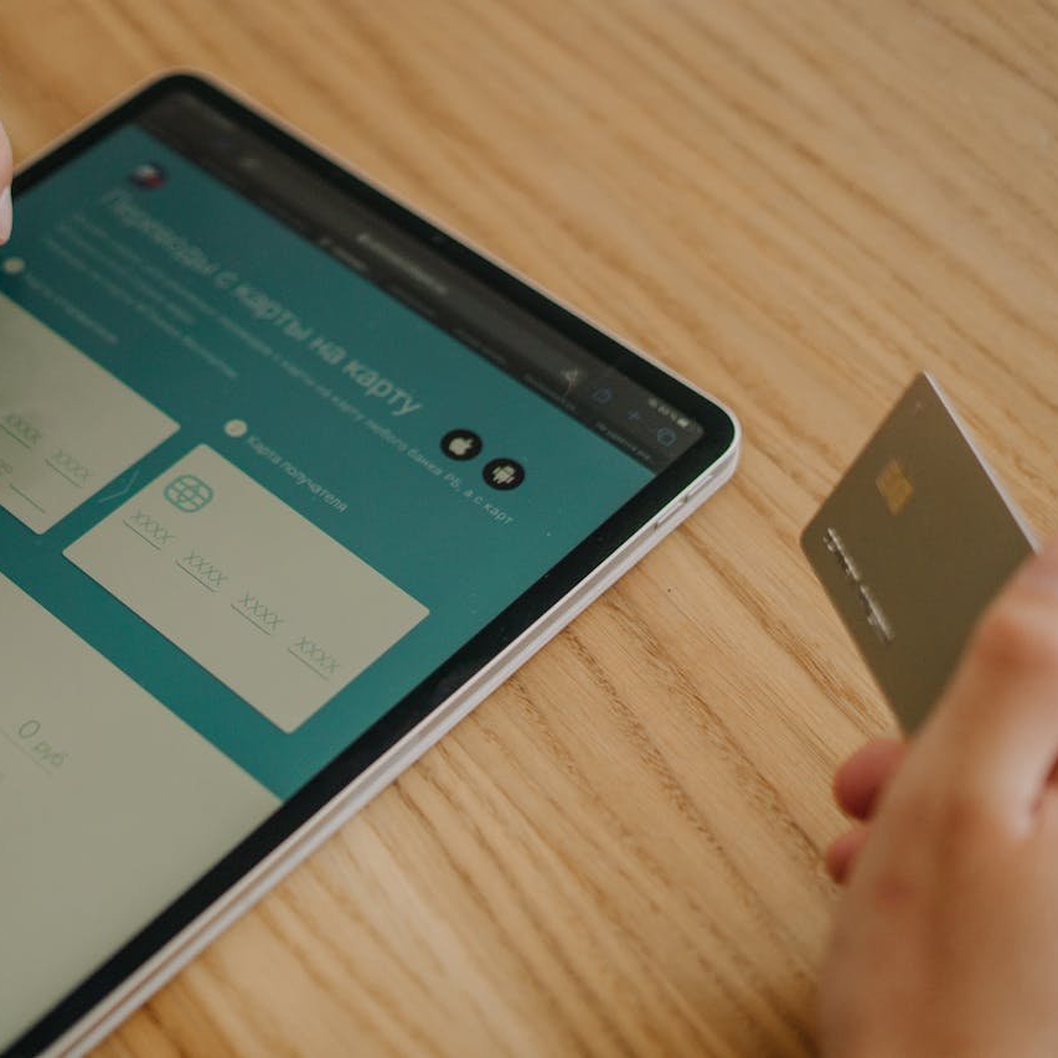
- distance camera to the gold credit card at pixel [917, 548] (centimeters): 41.5
